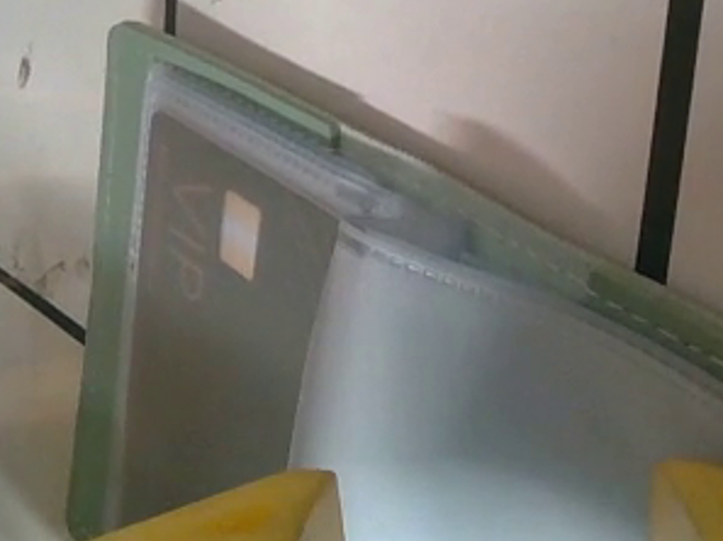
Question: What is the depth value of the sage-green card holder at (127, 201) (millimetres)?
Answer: Estimated at 169 mm.

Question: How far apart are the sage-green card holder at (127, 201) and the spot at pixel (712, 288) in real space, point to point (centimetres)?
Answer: Around 10.7 cm, point to point.

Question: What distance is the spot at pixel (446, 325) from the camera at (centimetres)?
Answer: The camera is 10.7 cm from the spot at pixel (446, 325).

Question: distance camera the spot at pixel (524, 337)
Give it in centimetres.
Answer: That's 10.1 cm.

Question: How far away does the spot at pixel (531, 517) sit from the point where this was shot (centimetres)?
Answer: Around 10.4 cm.

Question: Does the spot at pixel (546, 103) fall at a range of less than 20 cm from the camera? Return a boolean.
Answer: true

